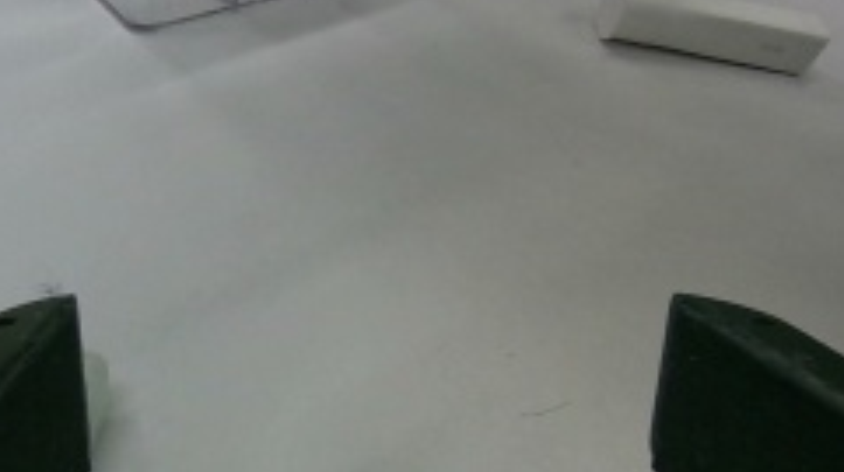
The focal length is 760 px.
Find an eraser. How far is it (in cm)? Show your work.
Pixel: (751, 33)
Edge pixels: (599, 5), (826, 46)
Size in pixels = sqrt((826 - 599)^2 + (46 - 5)^2) = 231 px
Physical size: about 9.4 cm
Distance from the camera = focal length * physical size / size in pixels = 760 * 9.4 / 231 = 30.9 cm
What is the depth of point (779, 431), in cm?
7.8
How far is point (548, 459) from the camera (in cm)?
18.2
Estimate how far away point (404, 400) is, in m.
0.187
